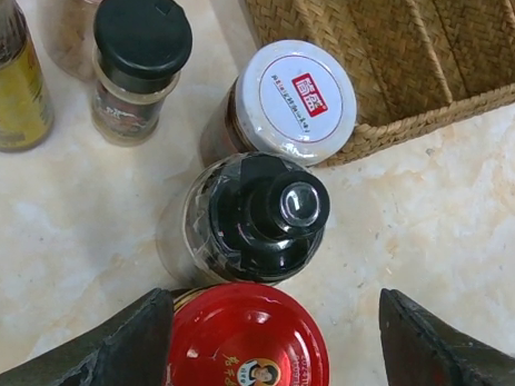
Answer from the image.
the woven tray near (x=451, y=41) forward offset from the jaw tips along the approach axis - 29.6 centimeters
lateral correction for the black-capped bottle near (x=240, y=230) - left
required lateral move for the black-capped jar near (x=142, y=26) - left
TCP lateral offset to the woven tray near (x=451, y=41) - 14.5 centimeters to the right
sensor-to-black-capped bottle near (x=240, y=230) distance - 19.7 centimeters
